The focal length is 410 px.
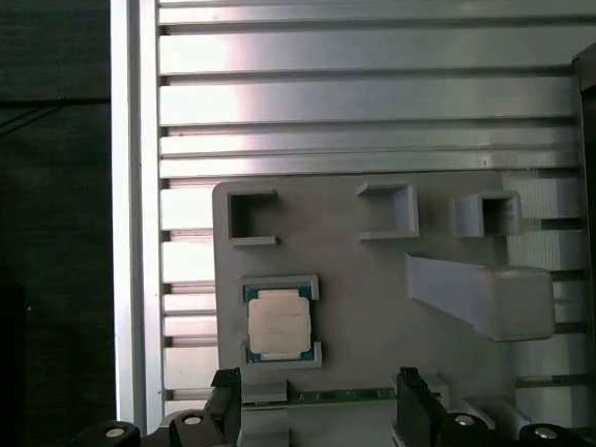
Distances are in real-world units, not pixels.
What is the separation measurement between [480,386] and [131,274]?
27.4 centimetres

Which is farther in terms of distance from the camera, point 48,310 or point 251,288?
point 48,310

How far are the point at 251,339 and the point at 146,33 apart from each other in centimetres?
24.6

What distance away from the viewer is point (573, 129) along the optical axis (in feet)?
1.041

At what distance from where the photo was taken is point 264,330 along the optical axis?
0.287 meters

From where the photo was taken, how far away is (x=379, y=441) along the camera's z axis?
301mm

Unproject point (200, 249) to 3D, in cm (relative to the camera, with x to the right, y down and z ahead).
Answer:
(-7.4, 2.0, 31.1)

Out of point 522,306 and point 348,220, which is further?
point 348,220

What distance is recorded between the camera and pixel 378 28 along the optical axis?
1.045 ft

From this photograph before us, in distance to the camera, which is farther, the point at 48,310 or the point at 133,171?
the point at 48,310

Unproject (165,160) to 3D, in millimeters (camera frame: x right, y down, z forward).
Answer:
(-102, -48, 313)

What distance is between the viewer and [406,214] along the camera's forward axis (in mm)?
275

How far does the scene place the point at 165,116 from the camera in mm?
314

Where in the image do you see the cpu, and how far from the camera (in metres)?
[278,321], 0.287 metres

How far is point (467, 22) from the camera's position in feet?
1.047

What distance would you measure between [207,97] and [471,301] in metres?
0.237

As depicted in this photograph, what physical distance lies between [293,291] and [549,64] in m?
0.265

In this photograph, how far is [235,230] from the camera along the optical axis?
0.279 meters
